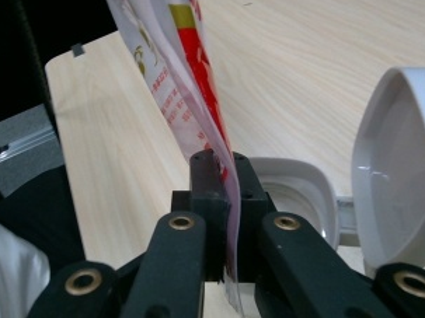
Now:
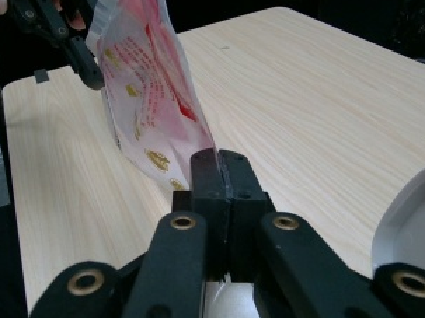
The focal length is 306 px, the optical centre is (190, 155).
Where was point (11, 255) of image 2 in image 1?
[67, 205]
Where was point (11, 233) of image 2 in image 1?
[66, 188]
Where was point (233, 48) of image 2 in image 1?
[256, 3]
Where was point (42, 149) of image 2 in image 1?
[84, 114]
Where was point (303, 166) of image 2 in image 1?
[321, 111]
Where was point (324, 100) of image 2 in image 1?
[347, 46]
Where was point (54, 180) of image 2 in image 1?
[95, 139]
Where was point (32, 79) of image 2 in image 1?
[70, 53]
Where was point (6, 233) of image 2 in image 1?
[61, 188]
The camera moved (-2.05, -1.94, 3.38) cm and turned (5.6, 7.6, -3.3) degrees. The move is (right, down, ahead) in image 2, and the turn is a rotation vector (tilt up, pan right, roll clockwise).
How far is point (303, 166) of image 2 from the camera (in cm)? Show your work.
In image 1: (321, 111)
Lens distortion: small
With the camera's turn undone = (321, 111) rotated by (-5.6, -7.6, 3.3) degrees = (276, 149)
Parallax in x = 276 − 303 = -27 px
Pixels from centre = 276 − 190 = 86 px
Depth = (focal length × move right − pixels from centre × move ahead) / parallax = (306 × (-2.05) − 86 × 3.38) / (-27) = (-627.3 − 290.68) / (-27) = -917.98 / (-27) = 34.0 cm
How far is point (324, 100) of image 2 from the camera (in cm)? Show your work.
In image 1: (347, 46)
Lens distortion: small
With the camera's turn undone = (347, 46) rotated by (-5.6, -7.6, 3.3) degrees = (300, 91)
Parallax in x = 300 − 324 = -24 px
Pixels from centre = 300 − 190 = 110 px
Depth = (focal length × move right − pixels from centre × move ahead) / parallax = (306 × (-2.05) − 110 × 3.38) / (-24) = (-627.3 − 371.8) / (-24) = -999.1 / (-24) = 41.6 cm
